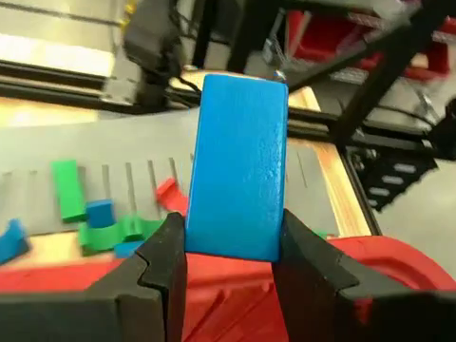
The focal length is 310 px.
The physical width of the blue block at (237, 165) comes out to 3 cm.
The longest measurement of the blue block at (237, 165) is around 6 cm.
